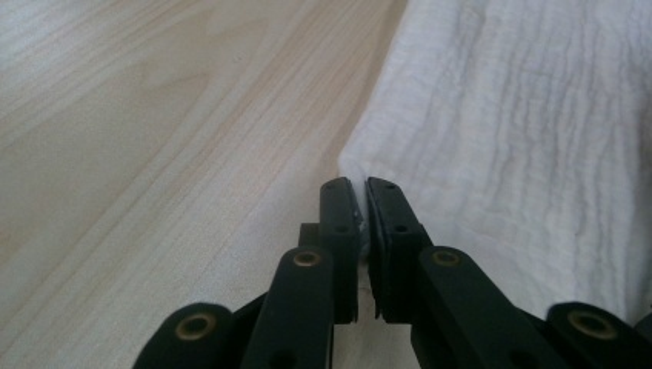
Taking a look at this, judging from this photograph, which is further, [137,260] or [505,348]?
[137,260]

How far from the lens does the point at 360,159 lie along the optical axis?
11.0cm

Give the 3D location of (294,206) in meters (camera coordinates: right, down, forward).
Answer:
(-0.011, 0.008, 0.116)

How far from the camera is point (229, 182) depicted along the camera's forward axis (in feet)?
0.379

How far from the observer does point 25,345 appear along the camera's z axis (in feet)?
0.284

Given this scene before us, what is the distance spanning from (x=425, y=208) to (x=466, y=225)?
14 mm

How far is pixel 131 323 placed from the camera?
9.3 cm

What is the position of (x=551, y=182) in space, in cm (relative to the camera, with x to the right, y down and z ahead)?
(8.7, -0.1, 12.8)

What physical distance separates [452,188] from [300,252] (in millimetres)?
64

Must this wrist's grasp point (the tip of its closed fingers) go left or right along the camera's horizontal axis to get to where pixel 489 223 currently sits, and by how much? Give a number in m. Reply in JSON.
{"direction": "right", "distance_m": 0.043}

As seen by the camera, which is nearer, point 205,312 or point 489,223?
point 205,312

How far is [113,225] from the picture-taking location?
10.3cm

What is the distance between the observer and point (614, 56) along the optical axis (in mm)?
183

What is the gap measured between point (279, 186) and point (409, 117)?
5.5 centimetres

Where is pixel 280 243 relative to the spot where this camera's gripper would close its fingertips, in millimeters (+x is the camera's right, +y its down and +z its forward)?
(-25, 12, -4)

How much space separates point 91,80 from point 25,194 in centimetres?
4.7

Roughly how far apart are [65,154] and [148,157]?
2.6 cm

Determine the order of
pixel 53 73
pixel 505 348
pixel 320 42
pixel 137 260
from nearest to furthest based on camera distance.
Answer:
pixel 505 348 < pixel 137 260 < pixel 53 73 < pixel 320 42

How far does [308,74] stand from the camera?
143mm

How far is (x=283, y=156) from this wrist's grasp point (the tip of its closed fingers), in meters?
0.033

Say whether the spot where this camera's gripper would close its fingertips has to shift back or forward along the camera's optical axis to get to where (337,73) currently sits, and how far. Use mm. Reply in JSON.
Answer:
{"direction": "forward", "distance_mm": 32}

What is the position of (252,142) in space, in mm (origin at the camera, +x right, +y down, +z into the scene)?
(-27, -16, 124)

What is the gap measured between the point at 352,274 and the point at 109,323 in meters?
0.071

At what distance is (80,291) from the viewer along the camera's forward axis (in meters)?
0.094

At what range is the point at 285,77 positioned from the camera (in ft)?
0.457

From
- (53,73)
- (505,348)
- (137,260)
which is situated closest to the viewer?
(505,348)

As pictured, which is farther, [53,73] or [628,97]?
[628,97]
